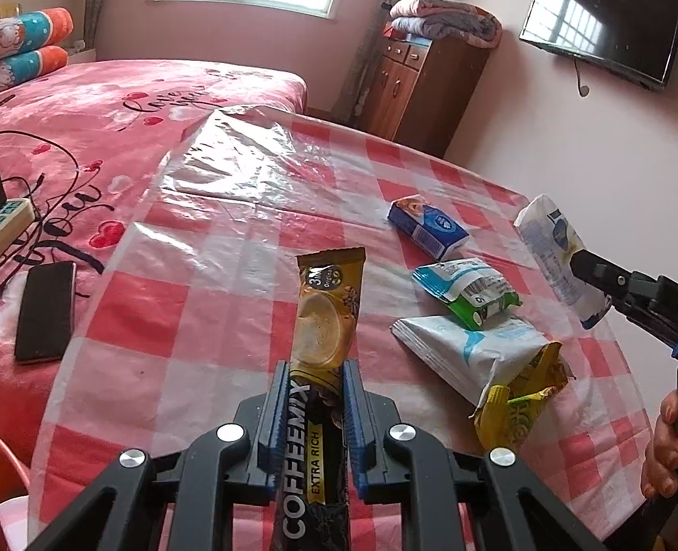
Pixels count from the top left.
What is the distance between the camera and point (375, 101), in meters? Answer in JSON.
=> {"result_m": 1.950}
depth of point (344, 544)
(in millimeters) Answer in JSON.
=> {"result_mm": 74}
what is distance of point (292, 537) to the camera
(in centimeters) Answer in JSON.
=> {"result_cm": 7.2}
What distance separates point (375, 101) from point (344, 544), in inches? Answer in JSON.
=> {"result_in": 89.0}
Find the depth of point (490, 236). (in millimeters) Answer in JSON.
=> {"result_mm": 395}
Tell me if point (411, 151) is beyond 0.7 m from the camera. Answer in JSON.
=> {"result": false}
